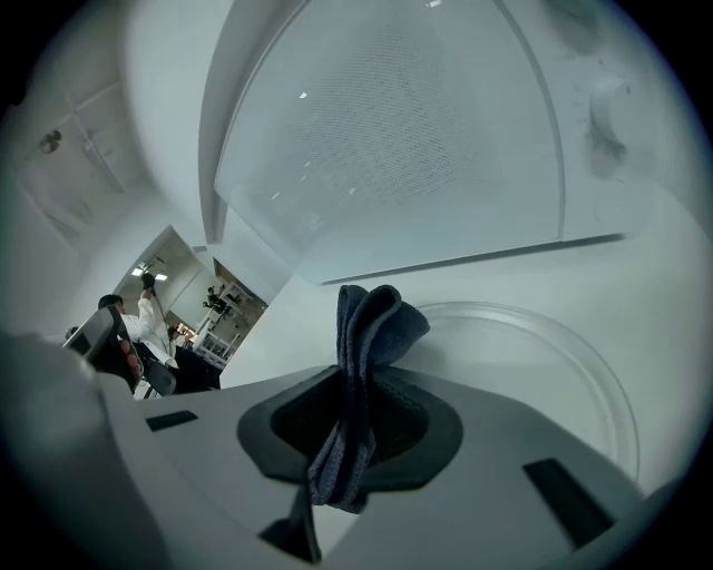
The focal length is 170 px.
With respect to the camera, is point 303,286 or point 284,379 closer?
point 284,379

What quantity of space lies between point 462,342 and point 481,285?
65 mm

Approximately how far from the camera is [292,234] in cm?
22.6

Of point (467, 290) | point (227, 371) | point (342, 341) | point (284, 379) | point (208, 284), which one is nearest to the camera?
point (284, 379)

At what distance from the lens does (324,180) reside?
0.14 meters

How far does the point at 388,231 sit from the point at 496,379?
0.16m

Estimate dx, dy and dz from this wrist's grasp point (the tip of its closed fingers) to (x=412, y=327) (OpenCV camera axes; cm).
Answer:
(4.6, -2.1, 0.5)

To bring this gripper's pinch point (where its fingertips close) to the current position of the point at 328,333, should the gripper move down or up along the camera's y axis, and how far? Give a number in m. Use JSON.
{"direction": "down", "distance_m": 0.025}

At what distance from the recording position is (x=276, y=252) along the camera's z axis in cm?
28.1

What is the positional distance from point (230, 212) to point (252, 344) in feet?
4.43

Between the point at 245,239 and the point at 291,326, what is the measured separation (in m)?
1.44

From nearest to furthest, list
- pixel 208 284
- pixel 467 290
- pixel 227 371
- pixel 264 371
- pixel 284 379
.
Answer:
pixel 284 379, pixel 467 290, pixel 264 371, pixel 227 371, pixel 208 284

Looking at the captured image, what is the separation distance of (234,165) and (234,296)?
5935mm

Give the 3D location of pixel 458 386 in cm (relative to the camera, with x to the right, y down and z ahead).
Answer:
(4.8, 5.0, 6.5)

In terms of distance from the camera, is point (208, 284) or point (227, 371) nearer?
point (227, 371)

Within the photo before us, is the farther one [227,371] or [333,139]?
[227,371]

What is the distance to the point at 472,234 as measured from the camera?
0.13 m

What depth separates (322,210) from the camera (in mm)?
174

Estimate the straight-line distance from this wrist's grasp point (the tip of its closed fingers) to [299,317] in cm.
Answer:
24.8

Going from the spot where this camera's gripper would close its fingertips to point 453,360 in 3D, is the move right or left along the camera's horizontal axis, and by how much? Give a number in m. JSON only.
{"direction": "right", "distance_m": 0.084}

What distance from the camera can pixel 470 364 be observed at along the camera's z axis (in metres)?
0.10

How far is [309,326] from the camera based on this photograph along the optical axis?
11.35 inches

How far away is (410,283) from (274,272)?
1.62 meters

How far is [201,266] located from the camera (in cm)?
435.1

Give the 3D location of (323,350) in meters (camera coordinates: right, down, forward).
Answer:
(-0.046, 0.096, 0.226)

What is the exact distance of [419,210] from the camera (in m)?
0.13

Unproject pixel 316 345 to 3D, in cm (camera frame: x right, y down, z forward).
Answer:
(-5.9, 9.6, 24.1)
